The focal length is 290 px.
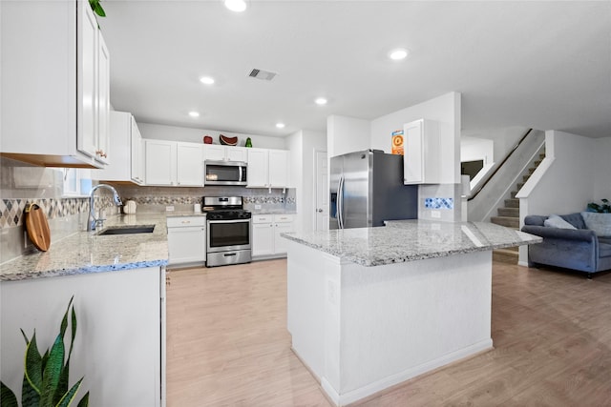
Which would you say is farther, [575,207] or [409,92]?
[575,207]

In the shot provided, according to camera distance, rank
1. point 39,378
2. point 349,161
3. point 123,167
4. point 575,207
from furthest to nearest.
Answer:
point 575,207 > point 349,161 > point 123,167 > point 39,378

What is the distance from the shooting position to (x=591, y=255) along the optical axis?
3904mm

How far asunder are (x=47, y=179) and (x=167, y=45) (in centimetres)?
129

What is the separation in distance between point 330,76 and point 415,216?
200cm

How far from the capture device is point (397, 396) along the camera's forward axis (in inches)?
65.1

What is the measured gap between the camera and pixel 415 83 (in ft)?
9.64

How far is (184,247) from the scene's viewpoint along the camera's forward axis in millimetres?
4422

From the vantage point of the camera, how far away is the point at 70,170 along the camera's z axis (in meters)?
2.21

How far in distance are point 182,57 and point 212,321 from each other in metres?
2.33

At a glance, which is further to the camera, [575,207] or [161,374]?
[575,207]

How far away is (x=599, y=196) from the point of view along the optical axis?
5645 millimetres

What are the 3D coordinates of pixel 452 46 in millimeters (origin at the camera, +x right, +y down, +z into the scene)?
(1137, -1214, 2211)

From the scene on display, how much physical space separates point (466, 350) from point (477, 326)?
197 mm

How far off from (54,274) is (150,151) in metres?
3.72

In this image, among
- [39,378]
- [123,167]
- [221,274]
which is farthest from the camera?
[221,274]

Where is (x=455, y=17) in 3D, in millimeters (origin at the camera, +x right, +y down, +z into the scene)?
(976, -1209, 1862)

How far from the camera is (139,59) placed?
2453 mm

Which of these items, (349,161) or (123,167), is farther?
(349,161)

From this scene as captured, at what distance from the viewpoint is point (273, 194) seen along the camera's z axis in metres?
5.68

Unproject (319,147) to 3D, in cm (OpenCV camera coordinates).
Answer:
(25, -102, 519)

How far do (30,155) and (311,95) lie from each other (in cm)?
265

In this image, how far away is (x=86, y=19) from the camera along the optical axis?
1.25m
